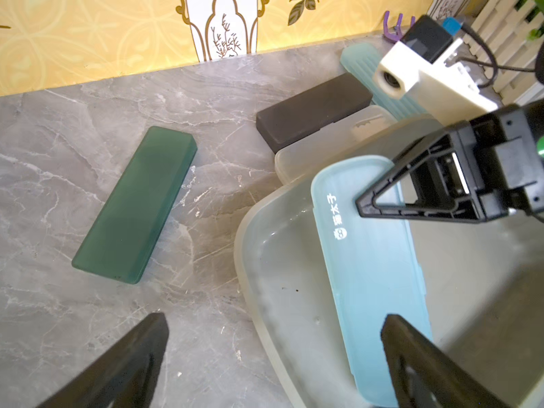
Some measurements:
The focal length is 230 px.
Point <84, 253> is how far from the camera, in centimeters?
25.1 cm
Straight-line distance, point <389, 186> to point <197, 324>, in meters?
0.232 m
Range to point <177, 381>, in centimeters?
23.0 cm
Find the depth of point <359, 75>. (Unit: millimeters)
418 mm
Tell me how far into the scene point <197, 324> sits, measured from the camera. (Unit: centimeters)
25.1 cm
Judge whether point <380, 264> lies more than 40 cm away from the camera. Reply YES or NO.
NO
